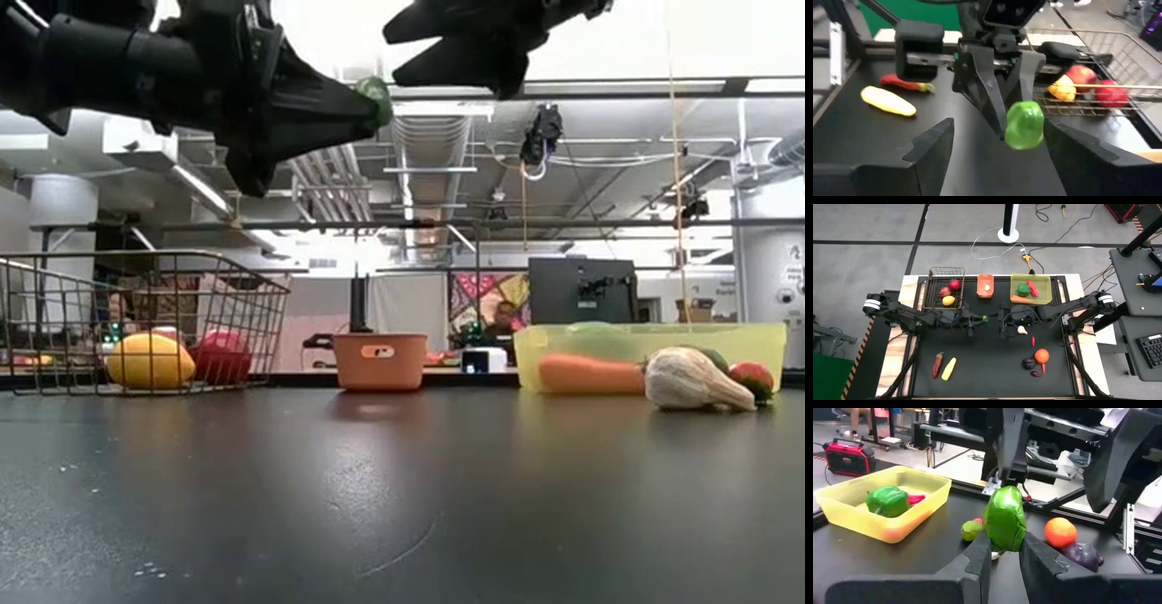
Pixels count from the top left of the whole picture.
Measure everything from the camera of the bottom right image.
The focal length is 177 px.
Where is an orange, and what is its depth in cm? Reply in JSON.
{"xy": [1061, 532], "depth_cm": 40.6}
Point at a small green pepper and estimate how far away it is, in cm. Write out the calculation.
Position in the image: (1004, 518)
Edges: (999, 489), (1008, 550)
Span in pixels = √((1008 − 999)² + (550 − 489)²) = 62 px
Real span ≈ 3.3 cm
Depth = focal length × real span ÷ span in pixels = 177 × 3.3 ÷ 62 = 9.4 cm
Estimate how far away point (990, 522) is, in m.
0.090
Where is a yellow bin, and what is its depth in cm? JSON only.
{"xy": [895, 521], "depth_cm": 32.2}
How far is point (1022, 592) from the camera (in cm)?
30.5
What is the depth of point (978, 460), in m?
4.163
